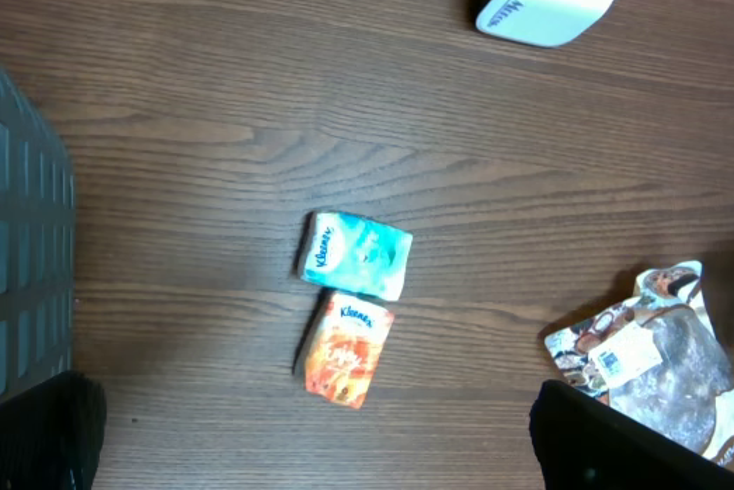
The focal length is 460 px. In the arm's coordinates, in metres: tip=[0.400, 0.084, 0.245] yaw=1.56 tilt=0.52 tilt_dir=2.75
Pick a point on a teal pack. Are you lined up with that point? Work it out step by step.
Teal pack: pixel (354, 259)
Where the gripper would land: (243, 289)
Offset right in the image ≈ 0.077 m
Offset up in the image ≈ 0.024 m
Image right, in the arm's axes = (cos(yaw), sin(yaw)) = (cos(1.56), sin(1.56)) = (0.011, 1.000)
Image up, in the arm's axes = (-sin(yaw), cos(yaw)) = (-1.000, 0.011)
Move = offset right × image right + offset up × image up = 0.077 × (0.011, 1.000) + 0.024 × (-1.000, 0.011) = (-0.023, 0.077) m
Goal = tip + move = (0.400, 0.084) + (-0.023, 0.077) = (0.377, 0.161) m
Length of the move = √((-0.023)² + 0.077²) = 0.080 m
Lined up (within 0.02 m)? 0.080 ≥ 0.02, so no
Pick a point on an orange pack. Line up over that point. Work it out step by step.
Orange pack: pixel (344, 347)
Where the gripper would land: (243, 289)
Offset right in the image ≈ 0.071 m
Offset up in the image ≈ -0.040 m
Image right, in the arm's axes = (cos(yaw), sin(yaw)) = (cos(1.56), sin(1.56)) = (0.011, 1.000)
Image up, in the arm's axes = (-sin(yaw), cos(yaw)) = (-1.000, 0.011)
Move = offset right × image right + offset up × image up = 0.071 × (0.011, 1.000) + (-0.040) × (-1.000, 0.011) = (0.041, 0.071) m
Goal = tip + move = (0.400, 0.084) + (0.041, 0.071) = (0.441, 0.155) m
Length of the move = √(0.041² + 0.071²) = 0.082 m
Lined up already (within 0.02 m)? 0.082 ≥ 0.02, so no
